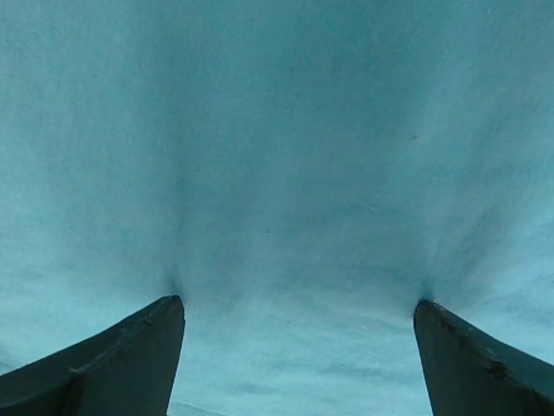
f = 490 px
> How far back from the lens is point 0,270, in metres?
The camera is 0.15 m from point 0,270.
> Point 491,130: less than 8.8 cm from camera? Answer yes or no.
No
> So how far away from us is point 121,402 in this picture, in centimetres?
Approximately 10 cm.
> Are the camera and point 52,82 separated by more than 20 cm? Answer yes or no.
No
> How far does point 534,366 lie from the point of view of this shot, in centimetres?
About 9 cm from the camera.
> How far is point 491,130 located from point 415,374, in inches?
~4 in
